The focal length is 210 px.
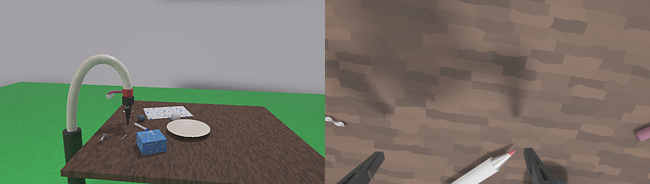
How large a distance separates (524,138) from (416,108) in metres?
0.098

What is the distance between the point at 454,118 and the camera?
182 millimetres

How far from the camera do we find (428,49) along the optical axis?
159 mm

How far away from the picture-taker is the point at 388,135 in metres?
0.191

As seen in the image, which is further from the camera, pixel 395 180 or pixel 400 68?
pixel 395 180

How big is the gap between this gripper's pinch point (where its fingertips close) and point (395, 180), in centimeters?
10.1

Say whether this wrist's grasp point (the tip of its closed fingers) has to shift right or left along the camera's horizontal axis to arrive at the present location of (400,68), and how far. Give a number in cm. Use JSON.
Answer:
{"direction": "left", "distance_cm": 4.4}

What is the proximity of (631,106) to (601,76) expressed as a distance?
4.0cm

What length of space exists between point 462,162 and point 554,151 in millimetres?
87

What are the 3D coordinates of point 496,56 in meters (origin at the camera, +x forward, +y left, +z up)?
(0.160, -0.007, 0.027)

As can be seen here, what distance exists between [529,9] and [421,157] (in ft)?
0.525

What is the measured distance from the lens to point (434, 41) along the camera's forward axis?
0.157 meters

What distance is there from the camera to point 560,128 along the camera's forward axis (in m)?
0.182

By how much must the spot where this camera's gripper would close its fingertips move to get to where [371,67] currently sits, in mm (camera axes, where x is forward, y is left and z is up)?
(14, 68, 64)

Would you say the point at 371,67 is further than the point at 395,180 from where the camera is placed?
No

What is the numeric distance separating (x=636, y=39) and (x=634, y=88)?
0.039m

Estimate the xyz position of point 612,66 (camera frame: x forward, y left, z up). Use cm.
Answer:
(16.0, -9.6, 2.0)

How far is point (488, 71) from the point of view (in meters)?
0.165

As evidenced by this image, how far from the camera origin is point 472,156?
0.197 meters

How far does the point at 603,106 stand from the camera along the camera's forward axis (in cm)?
17.3

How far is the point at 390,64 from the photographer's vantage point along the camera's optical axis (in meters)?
0.165

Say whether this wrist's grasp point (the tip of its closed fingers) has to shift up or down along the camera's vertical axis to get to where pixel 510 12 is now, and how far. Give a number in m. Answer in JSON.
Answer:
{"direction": "up", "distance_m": 0.101}

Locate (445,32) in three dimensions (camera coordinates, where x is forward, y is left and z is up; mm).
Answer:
(154, 31, 44)

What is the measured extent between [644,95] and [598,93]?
36mm
